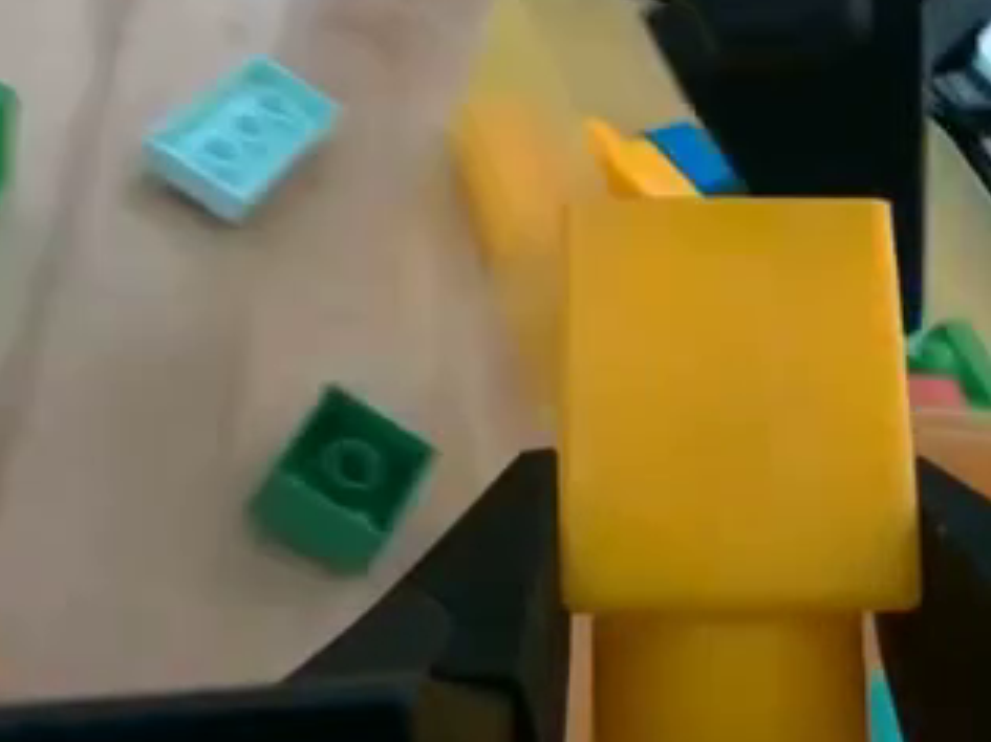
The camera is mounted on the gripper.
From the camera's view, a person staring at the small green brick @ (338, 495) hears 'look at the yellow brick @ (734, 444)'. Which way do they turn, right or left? Right
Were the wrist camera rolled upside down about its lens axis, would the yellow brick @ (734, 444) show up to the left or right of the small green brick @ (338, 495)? Left
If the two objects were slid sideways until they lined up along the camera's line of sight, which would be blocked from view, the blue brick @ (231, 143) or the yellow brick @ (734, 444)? The blue brick
